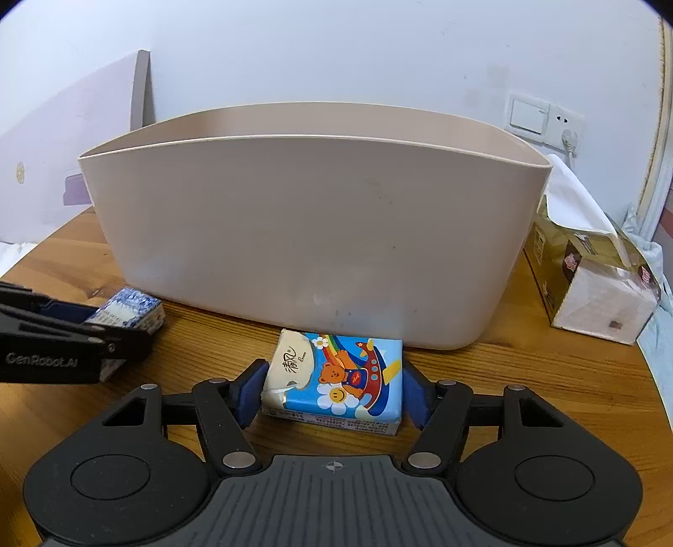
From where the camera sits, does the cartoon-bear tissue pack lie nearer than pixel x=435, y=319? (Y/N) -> Y
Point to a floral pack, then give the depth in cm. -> x=131, y=312, 16.9 cm
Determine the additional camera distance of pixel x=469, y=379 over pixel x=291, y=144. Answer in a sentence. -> With pixel x=291, y=144 set to zero depth, pixel x=469, y=379 sits at 6.2 cm.
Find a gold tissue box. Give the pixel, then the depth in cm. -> x=589, y=273, 16.4 cm
